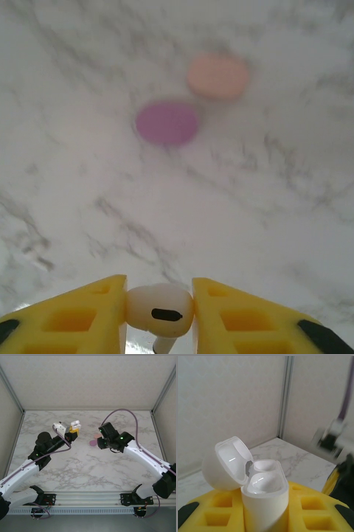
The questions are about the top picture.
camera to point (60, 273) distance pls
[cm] 28.4
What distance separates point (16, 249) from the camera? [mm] 289
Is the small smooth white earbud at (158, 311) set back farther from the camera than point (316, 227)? nope
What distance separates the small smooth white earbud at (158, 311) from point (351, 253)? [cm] 25.9
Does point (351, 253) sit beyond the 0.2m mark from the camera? yep
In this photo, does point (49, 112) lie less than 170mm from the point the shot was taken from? nope
